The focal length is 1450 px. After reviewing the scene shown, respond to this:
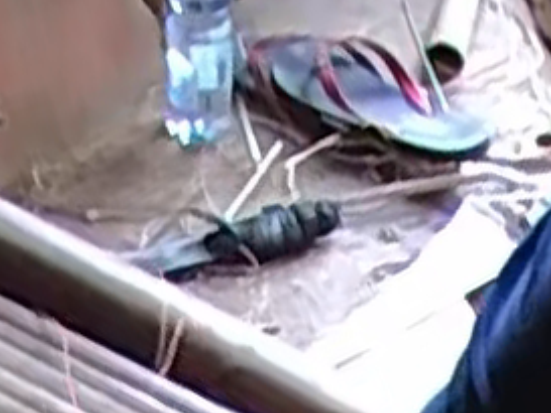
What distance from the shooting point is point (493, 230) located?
1.369 meters

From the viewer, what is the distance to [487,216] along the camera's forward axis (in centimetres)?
137.4

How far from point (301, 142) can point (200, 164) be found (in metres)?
0.104

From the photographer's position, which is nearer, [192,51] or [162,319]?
[162,319]

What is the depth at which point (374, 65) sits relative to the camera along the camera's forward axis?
1584mm

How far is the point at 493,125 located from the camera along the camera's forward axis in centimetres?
152.1

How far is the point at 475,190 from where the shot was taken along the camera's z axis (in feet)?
4.589

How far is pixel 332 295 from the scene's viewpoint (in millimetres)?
1300

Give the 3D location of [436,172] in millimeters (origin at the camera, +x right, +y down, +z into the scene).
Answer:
(159, -34, 1437)

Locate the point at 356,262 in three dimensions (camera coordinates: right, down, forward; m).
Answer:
(0.074, 0.052, 1.326)

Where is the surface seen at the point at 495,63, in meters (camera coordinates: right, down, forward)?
(0.247, -0.161, 1.643)

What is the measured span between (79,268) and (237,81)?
83.0 centimetres

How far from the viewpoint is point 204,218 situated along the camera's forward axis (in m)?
1.336

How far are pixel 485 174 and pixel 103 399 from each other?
2.683 ft

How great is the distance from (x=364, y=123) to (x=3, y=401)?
2.845 feet

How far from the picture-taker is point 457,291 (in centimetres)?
129.1

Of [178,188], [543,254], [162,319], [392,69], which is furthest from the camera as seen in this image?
[392,69]

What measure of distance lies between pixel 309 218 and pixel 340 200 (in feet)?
0.160

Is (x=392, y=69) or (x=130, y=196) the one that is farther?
(x=392, y=69)

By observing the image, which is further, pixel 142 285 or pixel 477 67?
pixel 477 67

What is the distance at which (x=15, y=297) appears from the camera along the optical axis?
72.0 centimetres

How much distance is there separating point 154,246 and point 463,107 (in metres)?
0.432

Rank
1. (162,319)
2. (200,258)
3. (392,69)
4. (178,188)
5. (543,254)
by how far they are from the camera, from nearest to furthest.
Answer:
1. (543,254)
2. (162,319)
3. (200,258)
4. (178,188)
5. (392,69)
